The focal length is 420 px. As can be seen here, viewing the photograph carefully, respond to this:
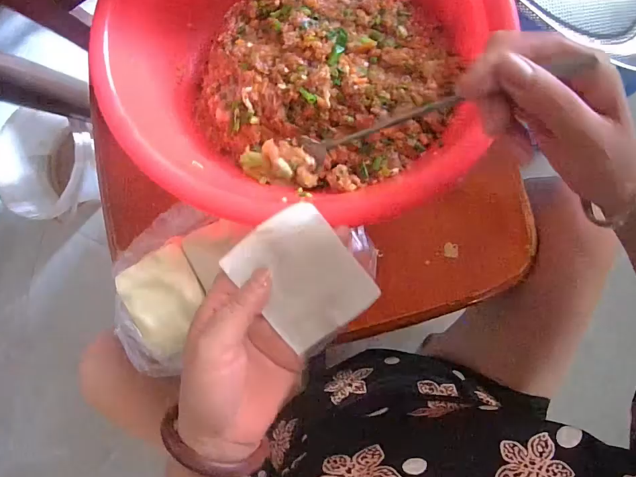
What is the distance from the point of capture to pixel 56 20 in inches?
13.16

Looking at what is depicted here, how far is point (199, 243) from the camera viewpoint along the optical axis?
297mm

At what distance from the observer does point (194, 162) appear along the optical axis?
0.304 metres

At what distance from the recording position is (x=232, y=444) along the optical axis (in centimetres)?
22.8

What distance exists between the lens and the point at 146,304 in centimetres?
29.6

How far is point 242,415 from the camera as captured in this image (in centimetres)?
23.4

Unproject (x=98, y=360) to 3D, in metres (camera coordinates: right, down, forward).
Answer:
(-0.238, 0.132, 0.391)

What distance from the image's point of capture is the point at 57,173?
821 millimetres

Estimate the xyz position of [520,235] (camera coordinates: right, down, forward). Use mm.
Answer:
(200, -7, 373)

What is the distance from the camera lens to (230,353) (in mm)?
216

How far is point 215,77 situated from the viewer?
1.077 feet
